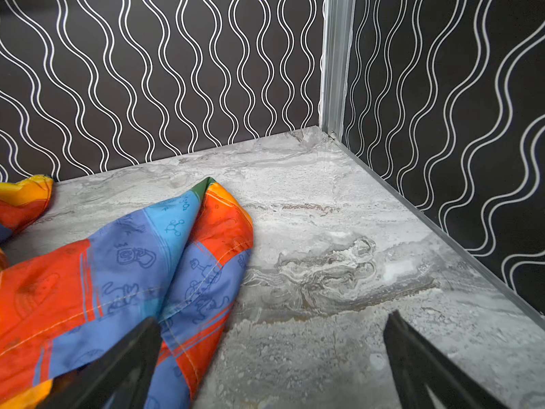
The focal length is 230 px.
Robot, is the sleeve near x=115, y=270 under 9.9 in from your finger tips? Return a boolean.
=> True
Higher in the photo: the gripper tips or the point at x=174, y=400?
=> The gripper tips
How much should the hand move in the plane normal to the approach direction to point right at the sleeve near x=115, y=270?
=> Left 4.6 in, down 1.5 in
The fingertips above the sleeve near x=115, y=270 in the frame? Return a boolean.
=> False
